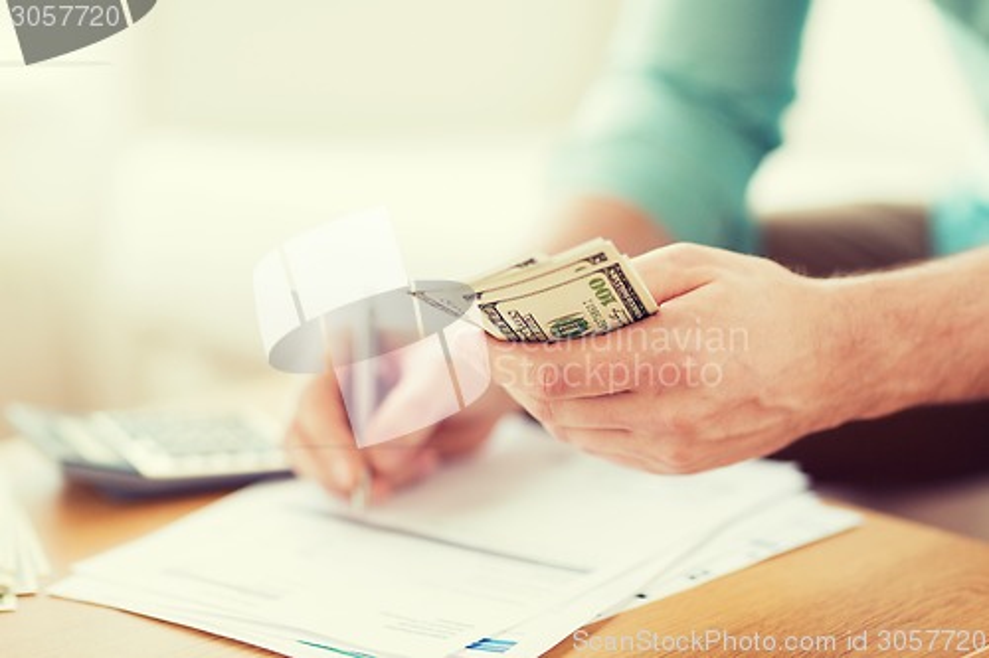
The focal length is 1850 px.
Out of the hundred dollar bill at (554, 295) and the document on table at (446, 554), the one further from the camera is the document on table.
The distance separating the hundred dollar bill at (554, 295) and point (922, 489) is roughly 52.1 cm.
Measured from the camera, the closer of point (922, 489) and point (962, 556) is point (962, 556).
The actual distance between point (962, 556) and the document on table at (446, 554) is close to 22.0 cm.
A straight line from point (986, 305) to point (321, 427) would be 30.6 cm long.
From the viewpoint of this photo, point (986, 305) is 80.3 cm away.
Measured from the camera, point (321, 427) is 86.3 cm away.
